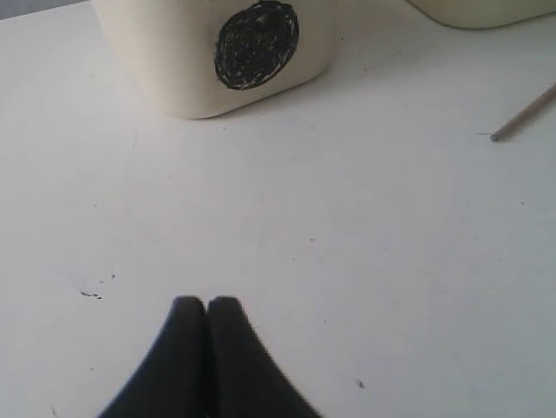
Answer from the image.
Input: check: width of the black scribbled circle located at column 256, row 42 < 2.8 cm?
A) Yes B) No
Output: B
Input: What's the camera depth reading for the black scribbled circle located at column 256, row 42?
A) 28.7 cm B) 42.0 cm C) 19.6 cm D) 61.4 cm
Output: B
